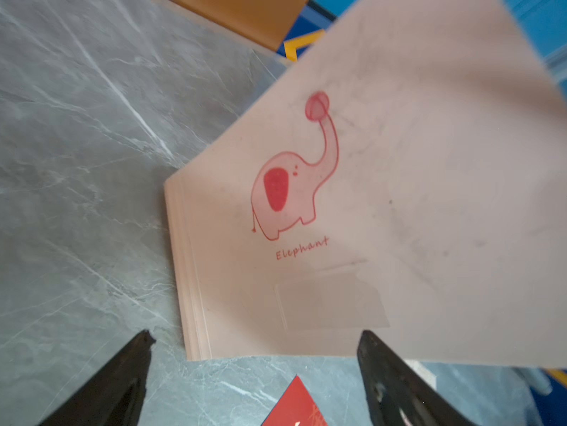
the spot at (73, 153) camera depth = 0.19 metres
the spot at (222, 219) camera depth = 0.18 metres
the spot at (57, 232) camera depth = 0.17 metres
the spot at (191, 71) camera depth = 0.29 metres
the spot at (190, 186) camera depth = 0.20 metres
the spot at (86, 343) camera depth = 0.16 metres
